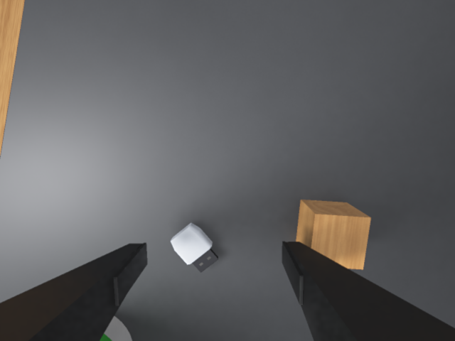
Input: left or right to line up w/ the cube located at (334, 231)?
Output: right
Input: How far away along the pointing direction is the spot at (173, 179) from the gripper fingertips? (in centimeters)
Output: 2.4 cm
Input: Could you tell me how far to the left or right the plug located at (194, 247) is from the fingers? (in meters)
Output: left 0.013 m
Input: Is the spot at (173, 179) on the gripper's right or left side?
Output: left
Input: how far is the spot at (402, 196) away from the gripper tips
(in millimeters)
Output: 117 mm
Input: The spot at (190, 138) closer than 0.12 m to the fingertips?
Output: yep
